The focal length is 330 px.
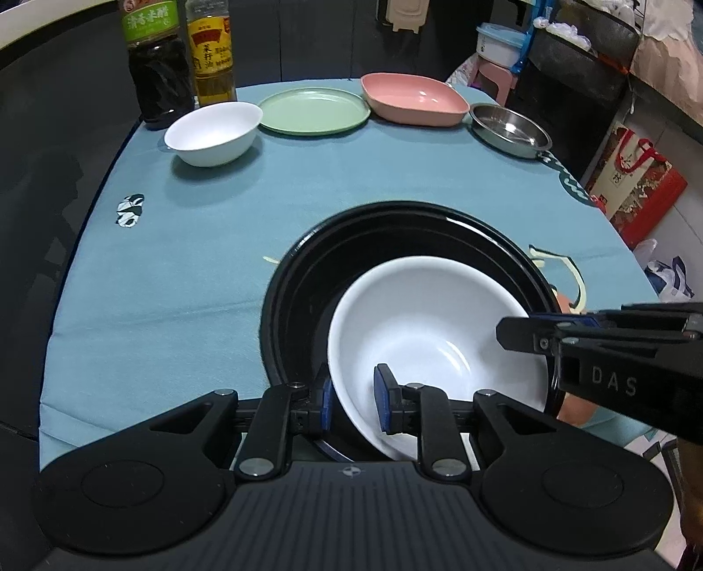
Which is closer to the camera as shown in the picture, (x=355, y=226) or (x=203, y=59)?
(x=355, y=226)

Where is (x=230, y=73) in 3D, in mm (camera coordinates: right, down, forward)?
(-157, -289, 340)

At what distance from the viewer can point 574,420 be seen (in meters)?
0.175

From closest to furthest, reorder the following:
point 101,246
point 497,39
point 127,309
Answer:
point 127,309, point 101,246, point 497,39

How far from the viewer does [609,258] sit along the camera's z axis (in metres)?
0.271

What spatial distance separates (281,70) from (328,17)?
0.346m

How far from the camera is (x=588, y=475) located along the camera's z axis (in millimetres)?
47

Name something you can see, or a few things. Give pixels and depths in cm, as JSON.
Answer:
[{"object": "large white bowl", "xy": [422, 325], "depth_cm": 18.5}, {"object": "wide black dish", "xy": [378, 233], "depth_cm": 20.3}]

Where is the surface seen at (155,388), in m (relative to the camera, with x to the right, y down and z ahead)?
(-0.123, 0.060, 0.175)

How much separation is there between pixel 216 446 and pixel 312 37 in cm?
162.0

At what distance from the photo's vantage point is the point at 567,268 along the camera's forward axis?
0.255 metres

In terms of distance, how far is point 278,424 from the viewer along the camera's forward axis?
79mm

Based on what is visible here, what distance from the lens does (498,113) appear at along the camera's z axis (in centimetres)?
39.9

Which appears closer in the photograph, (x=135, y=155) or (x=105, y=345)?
(x=105, y=345)

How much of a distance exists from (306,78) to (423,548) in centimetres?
169.7

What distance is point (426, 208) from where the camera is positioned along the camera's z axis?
0.205 metres

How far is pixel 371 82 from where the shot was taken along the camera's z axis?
15.83 inches

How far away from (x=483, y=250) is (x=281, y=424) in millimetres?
174
